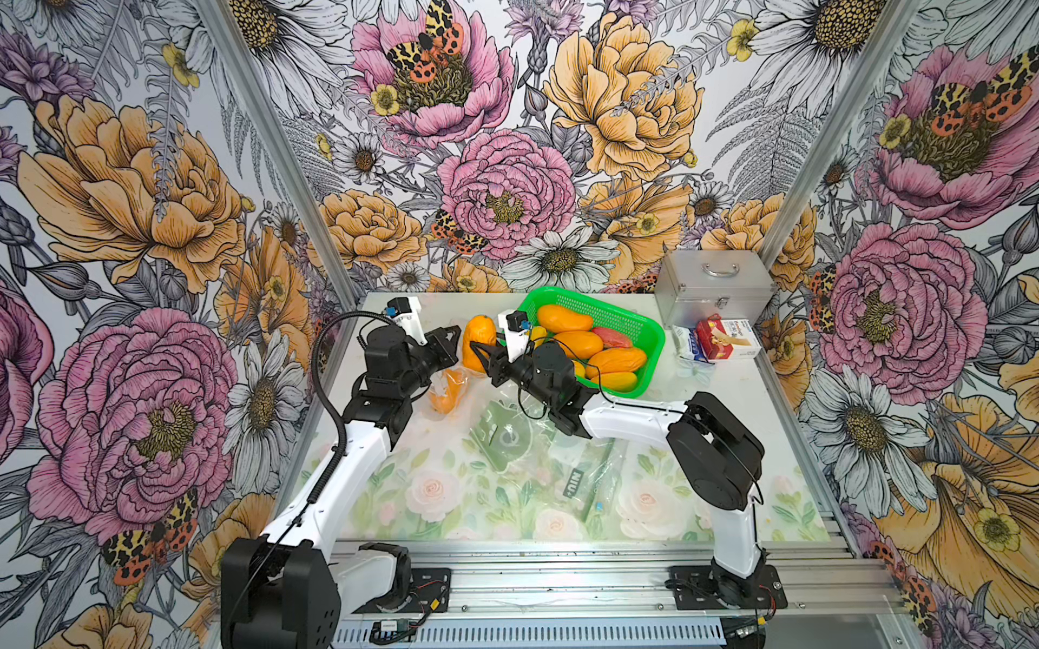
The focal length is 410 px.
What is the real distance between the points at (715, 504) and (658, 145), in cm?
75.8
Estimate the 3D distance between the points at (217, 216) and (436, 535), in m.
0.72
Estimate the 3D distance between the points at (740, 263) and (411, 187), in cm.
87.4
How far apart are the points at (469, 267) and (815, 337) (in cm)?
89.8
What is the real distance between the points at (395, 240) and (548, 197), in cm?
43.4
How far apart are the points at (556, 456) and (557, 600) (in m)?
0.28
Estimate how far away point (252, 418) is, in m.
0.84
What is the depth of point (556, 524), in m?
0.83
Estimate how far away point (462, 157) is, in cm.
94.4
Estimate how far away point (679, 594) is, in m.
0.75
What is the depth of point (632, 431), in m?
0.61
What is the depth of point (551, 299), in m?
1.13
